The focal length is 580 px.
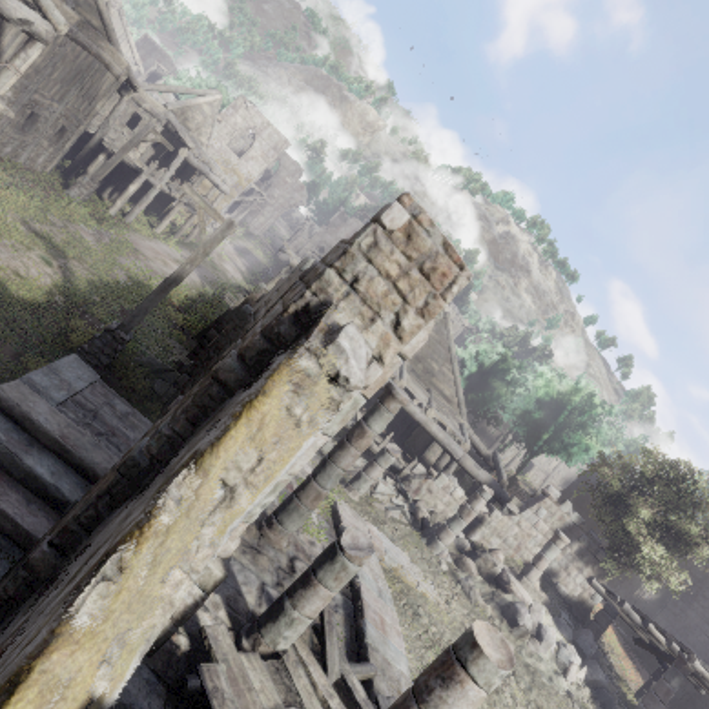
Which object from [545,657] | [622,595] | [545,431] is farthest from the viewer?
[545,431]

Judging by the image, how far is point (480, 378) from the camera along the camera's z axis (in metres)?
38.9

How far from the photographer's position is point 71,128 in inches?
961

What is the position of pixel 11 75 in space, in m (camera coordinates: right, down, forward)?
(-9.28, -7.63, 15.64)

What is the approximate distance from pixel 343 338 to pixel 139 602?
2.77 meters

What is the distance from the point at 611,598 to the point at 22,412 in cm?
2132

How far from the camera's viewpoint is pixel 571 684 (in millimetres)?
18514

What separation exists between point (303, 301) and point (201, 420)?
174 cm

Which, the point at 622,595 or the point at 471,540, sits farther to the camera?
the point at 622,595

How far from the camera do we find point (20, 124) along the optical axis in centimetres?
2146

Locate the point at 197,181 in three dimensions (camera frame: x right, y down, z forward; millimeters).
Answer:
(-9771, -10997, 36212)

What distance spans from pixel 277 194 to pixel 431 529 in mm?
62122

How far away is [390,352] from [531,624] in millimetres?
15460

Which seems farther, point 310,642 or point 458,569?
point 458,569

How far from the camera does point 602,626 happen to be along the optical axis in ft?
72.1

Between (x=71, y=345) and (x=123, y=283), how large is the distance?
7.23 meters

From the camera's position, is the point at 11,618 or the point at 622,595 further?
the point at 622,595

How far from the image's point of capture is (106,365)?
13844 mm

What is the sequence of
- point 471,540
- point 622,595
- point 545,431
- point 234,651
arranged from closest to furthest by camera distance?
point 234,651
point 471,540
point 622,595
point 545,431

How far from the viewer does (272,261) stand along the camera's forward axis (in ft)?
235

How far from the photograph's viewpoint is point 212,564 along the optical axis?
737 cm

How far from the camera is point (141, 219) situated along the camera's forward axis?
35.8m

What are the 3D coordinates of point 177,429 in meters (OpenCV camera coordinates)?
(-1.94, 0.78, 6.79)
